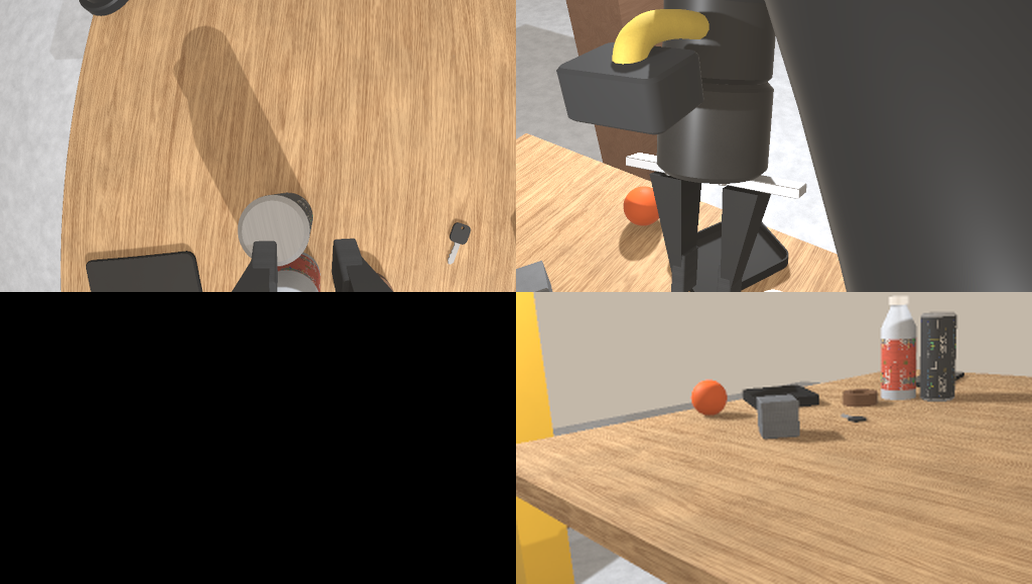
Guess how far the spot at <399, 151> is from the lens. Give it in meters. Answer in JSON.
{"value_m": 0.377}
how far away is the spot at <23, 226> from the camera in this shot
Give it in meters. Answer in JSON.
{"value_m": 1.438}
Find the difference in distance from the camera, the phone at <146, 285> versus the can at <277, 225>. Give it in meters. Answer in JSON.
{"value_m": 0.141}
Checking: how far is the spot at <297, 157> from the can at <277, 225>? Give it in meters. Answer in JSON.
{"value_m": 0.147}
